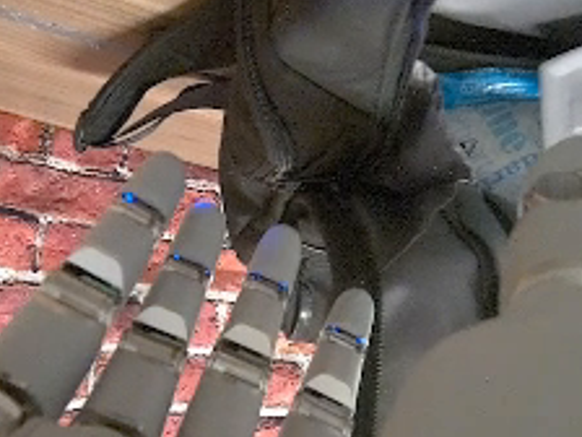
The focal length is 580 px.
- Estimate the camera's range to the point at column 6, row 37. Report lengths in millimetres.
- 530 millimetres.
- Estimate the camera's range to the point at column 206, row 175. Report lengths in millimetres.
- 773 millimetres.
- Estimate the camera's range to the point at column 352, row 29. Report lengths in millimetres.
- 220 millimetres.
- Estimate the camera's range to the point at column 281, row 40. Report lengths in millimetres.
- 247 millimetres.
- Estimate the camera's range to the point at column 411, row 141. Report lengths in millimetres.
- 261 millimetres.
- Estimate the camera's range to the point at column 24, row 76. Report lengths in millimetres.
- 599 millimetres.
